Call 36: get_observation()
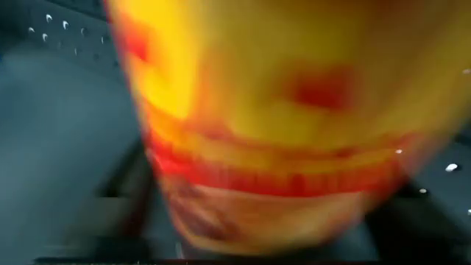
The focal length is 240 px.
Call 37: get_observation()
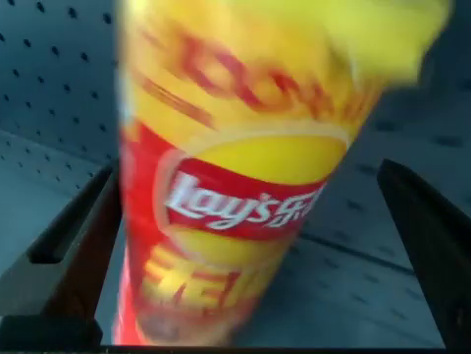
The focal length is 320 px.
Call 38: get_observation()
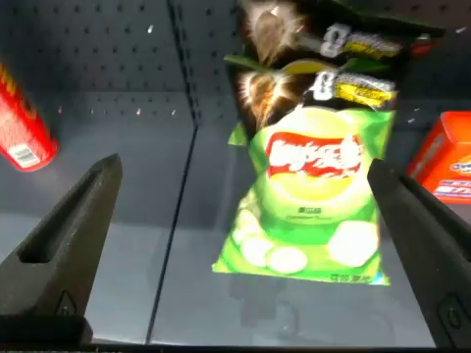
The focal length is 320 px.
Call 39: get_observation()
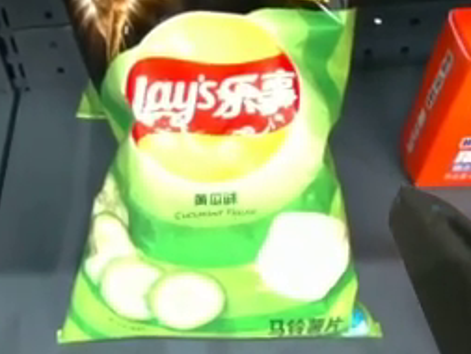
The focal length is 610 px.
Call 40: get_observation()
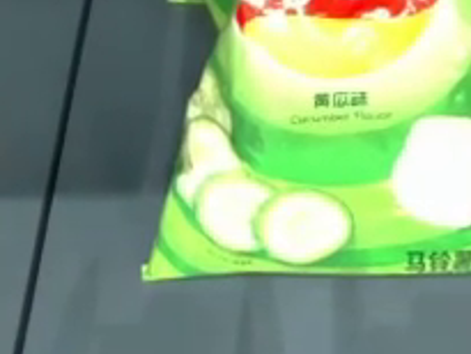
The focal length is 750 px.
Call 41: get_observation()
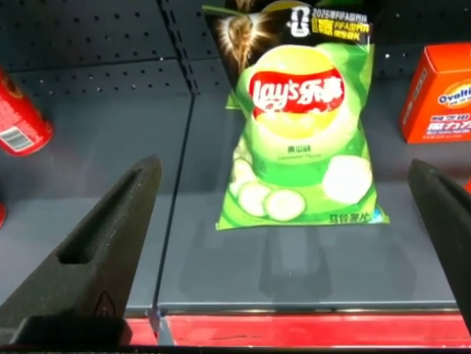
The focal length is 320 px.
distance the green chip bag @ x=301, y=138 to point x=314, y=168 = 3.0 cm
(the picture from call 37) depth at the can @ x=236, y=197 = 8.0 cm
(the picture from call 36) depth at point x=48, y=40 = 26.2 cm
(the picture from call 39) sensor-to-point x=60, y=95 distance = 44.9 cm
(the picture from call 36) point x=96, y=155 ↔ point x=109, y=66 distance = 9.7 cm
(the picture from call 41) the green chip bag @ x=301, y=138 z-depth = 25.7 cm
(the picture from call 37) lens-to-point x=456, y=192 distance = 14.3 cm
